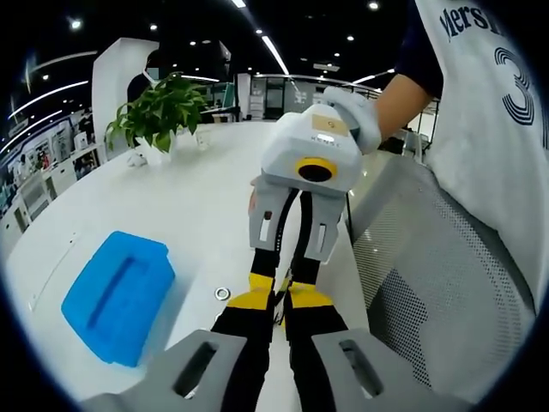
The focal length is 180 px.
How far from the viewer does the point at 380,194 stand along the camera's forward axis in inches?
11.05

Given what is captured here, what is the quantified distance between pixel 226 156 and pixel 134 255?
0.51m

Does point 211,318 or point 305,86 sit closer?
point 211,318

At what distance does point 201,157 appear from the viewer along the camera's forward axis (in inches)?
24.95

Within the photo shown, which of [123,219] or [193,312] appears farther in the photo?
[123,219]

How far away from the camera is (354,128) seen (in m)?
0.12

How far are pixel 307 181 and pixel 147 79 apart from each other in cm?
162.0

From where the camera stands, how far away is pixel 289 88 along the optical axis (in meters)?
5.38

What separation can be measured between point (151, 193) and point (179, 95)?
1.140 feet

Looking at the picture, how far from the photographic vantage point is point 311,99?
5.50 m

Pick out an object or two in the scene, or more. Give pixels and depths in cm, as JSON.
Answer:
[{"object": "potted plant", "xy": [159, 116], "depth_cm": 38.5}]

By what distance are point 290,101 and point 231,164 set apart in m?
6.23

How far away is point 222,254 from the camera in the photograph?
25.4cm

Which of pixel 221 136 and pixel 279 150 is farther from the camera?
pixel 221 136

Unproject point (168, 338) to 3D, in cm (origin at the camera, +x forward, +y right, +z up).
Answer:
(13.3, -12.1, -14.6)

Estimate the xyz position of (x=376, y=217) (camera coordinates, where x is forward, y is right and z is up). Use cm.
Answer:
(28.4, 17.2, -1.8)

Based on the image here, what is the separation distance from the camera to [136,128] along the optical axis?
1.326ft

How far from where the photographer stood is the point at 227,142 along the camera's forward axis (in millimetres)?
836
